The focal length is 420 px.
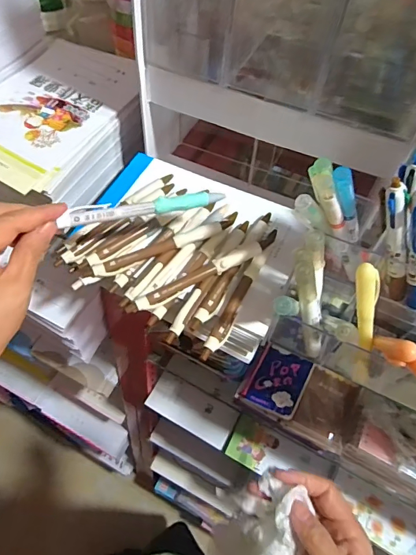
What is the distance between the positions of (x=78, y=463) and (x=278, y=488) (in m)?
1.109

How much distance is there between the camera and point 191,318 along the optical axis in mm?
359

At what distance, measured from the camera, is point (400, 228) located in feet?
0.960

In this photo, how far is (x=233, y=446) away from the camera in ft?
2.174

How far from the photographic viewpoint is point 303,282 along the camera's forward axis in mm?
312

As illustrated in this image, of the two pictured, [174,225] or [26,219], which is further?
[174,225]

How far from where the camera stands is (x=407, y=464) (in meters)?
0.459

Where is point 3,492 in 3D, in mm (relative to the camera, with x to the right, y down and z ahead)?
(-607, 633, 1223)

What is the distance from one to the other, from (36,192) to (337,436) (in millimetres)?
418

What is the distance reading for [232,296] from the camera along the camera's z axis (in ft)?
1.221

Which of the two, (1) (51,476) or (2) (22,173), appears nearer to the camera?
(2) (22,173)

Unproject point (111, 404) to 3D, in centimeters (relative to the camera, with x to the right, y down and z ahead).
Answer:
(-20.7, 27.0, 89.2)

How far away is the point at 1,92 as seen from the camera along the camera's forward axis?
0.451 m

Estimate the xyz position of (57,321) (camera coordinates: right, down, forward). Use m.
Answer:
(-0.174, 0.050, 0.474)

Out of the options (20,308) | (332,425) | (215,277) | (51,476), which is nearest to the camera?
(20,308)

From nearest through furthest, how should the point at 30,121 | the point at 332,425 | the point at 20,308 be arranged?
1. the point at 20,308
2. the point at 30,121
3. the point at 332,425

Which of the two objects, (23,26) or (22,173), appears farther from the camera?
(23,26)

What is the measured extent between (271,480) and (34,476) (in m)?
1.157

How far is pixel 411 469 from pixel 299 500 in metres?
0.186

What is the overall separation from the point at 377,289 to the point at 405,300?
0.037 meters

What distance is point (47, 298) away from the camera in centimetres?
48.4

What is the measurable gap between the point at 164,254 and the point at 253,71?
28.4 cm

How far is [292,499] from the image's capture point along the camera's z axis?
0.341 m
